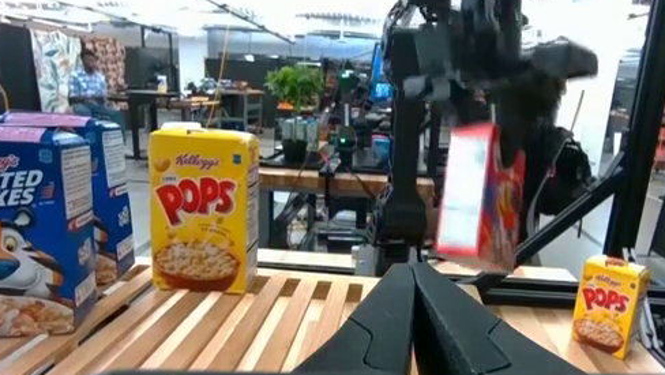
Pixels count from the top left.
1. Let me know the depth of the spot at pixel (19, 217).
~268 millimeters
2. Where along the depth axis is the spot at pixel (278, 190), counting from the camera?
~1832 millimeters
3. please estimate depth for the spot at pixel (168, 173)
~334 millimeters
